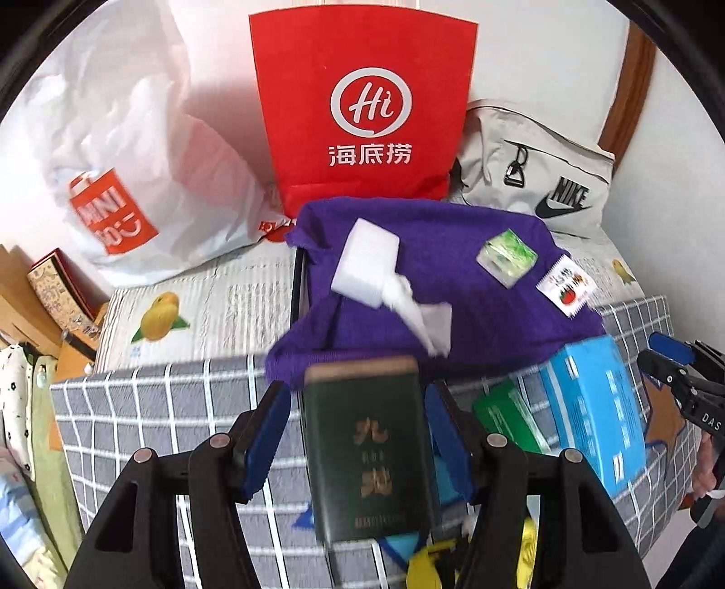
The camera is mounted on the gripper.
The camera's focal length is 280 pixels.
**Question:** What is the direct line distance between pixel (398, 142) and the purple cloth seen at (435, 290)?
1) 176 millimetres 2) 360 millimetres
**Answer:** 1

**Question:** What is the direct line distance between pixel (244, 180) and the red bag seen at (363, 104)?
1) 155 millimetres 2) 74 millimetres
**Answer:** 1

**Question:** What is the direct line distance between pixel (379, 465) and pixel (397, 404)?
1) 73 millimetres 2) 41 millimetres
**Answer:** 2

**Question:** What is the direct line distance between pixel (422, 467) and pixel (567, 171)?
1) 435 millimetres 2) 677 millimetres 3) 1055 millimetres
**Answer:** 1

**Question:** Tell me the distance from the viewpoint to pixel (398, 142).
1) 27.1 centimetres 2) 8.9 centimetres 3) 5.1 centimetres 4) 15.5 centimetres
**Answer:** 1

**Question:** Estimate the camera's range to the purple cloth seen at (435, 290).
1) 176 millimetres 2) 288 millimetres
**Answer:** 2

